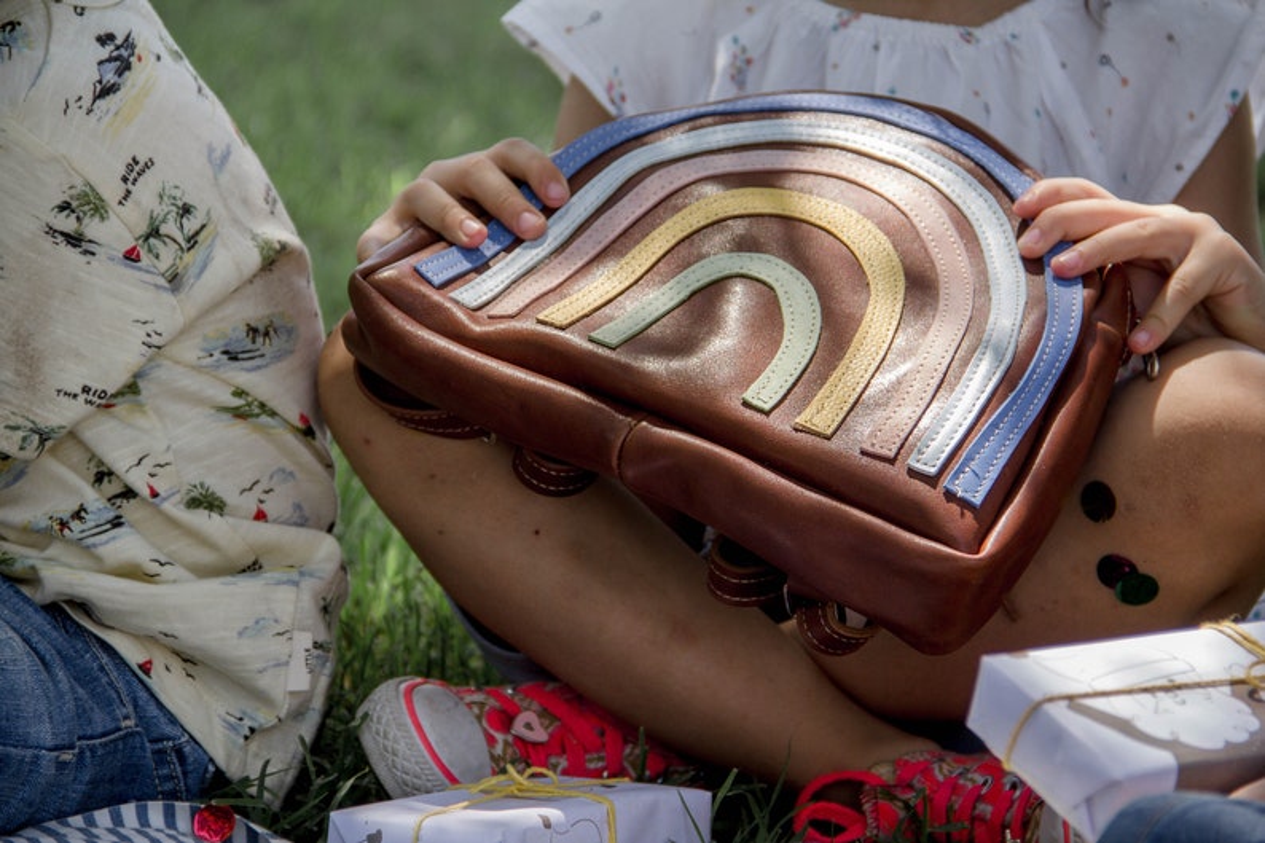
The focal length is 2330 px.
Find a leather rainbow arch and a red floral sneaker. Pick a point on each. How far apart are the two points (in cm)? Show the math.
Leather rainbow arch: at (798, 290), depth: about 92.6 cm
Red floral sneaker: at (497, 737), depth: about 97.7 cm
Gap across the image: about 22.1 cm
Depth gap = 97.7 - 92.6 = 5.1 cm
Distance = sqrt(gap across the image^2 + depth gap^2) = sqrt(22.1^2 + 5.1^2) = 22.7 cm
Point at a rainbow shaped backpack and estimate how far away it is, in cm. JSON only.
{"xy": [775, 354], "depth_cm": 90.6}
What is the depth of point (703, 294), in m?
0.94
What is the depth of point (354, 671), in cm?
106.3
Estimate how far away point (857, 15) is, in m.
1.13
